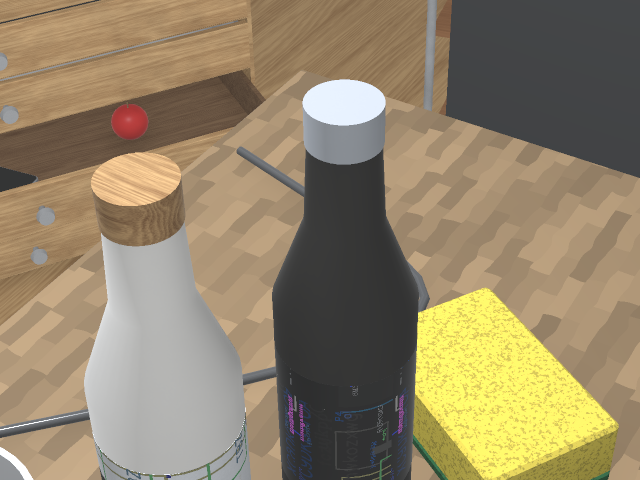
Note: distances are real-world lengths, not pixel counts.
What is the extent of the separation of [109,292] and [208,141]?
4.975 ft

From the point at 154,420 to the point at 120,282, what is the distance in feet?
0.183

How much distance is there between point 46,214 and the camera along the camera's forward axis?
185.6 centimetres

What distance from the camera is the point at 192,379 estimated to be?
1.488ft

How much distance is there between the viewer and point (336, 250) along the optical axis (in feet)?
1.564

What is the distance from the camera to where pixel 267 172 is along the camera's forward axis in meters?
0.805

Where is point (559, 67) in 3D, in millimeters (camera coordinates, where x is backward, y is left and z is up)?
(-1104, -210, 151)

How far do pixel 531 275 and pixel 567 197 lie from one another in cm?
8.0

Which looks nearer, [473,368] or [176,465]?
[176,465]

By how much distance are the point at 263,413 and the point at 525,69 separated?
1.887 feet

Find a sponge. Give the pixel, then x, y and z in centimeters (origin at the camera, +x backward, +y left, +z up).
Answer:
[501, 400], at (-59.9, -8.7, -7.7)

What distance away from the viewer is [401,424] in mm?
535

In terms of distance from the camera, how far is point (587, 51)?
3.542ft

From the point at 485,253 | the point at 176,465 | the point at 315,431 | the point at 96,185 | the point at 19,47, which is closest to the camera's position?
the point at 96,185

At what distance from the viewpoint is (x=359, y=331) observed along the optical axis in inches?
19.22

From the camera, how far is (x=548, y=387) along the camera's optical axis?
605 mm

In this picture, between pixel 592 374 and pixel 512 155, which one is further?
pixel 512 155

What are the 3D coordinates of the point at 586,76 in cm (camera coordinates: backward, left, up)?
(-109.4, -23.2, 14.2)
